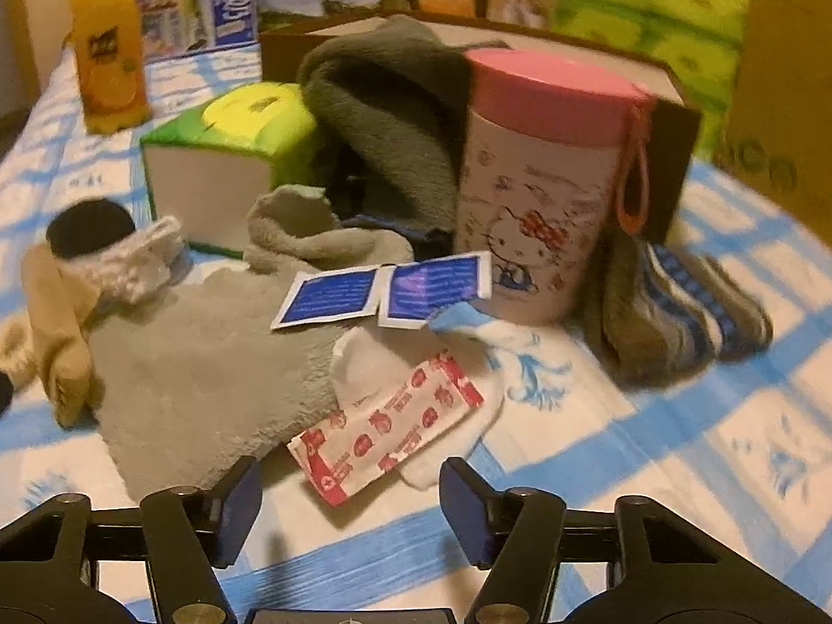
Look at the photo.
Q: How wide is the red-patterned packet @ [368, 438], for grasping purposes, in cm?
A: 3 centimetres
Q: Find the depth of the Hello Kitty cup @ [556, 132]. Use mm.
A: 207 millimetres
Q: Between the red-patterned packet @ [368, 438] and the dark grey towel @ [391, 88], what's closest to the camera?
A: the red-patterned packet
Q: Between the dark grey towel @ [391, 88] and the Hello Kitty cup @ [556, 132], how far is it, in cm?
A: 13 centimetres
